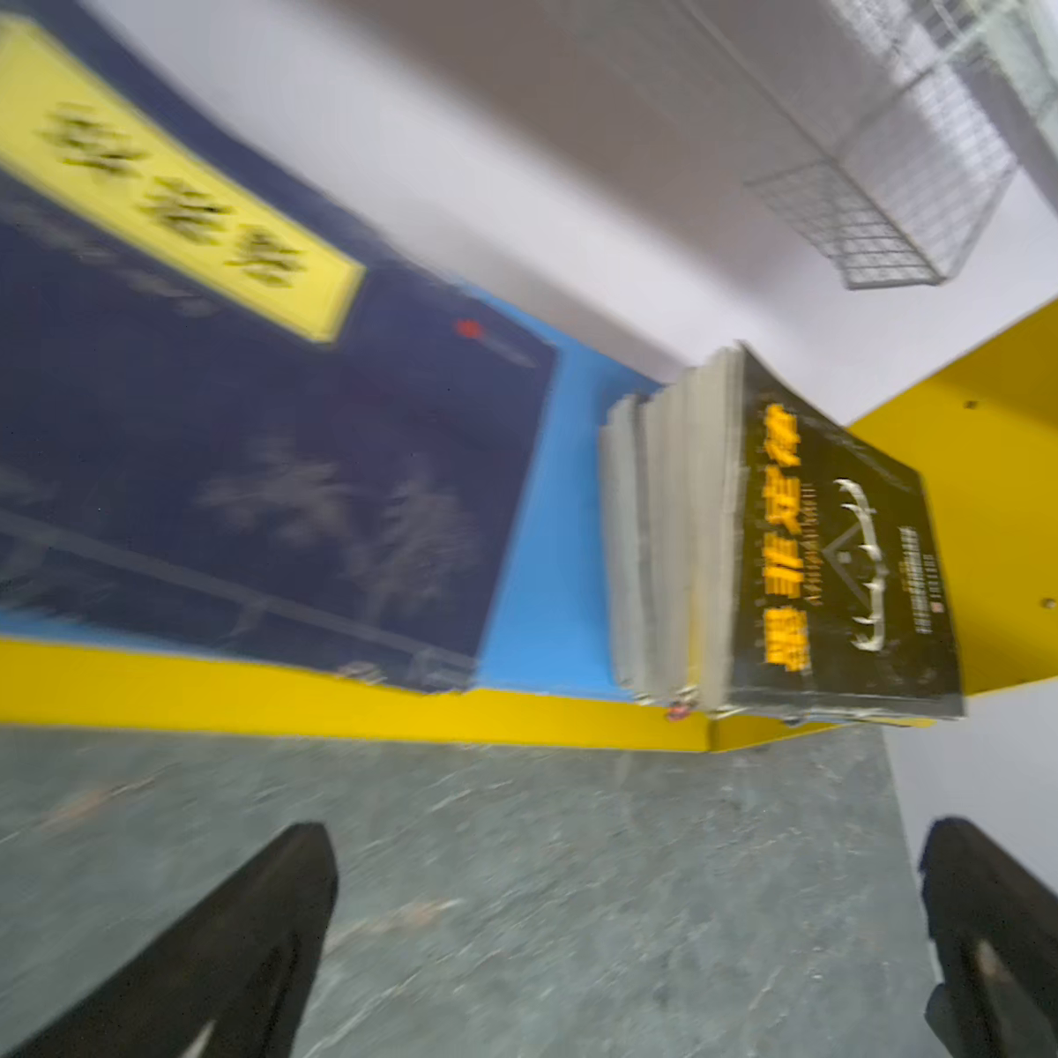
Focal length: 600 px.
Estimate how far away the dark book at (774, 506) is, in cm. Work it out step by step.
True size ≈ 15.2 cm
Opposite edges: (763, 367), (791, 719)
Size in pixels = √((791 - 763)² + (719 - 367)²) = 353 px
Distance from the camera = focal length × true size / size in pixels = 600 × 15.2 / 353 = 25.8 cm
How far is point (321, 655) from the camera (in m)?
0.18
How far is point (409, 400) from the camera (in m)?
0.21
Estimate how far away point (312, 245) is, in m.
0.20
